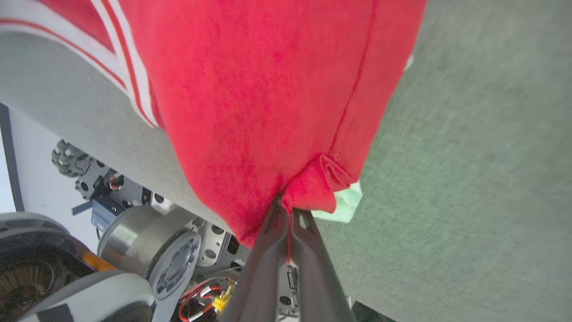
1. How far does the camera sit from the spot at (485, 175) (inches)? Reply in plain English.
The camera sees the spot at (485, 175) at a depth of 3.9 in.
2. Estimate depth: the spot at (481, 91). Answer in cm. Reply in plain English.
Seen from the camera, the spot at (481, 91) lies at a depth of 9.0 cm.
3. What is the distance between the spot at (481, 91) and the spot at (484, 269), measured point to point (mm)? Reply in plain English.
The distance from the spot at (481, 91) to the spot at (484, 269) is 93 mm.
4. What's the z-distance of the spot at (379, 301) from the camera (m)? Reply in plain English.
The distance between the lens and the spot at (379, 301) is 0.149 m.
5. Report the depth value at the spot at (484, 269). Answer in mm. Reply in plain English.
The camera sees the spot at (484, 269) at a depth of 114 mm.
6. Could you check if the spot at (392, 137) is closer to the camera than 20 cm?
Yes.
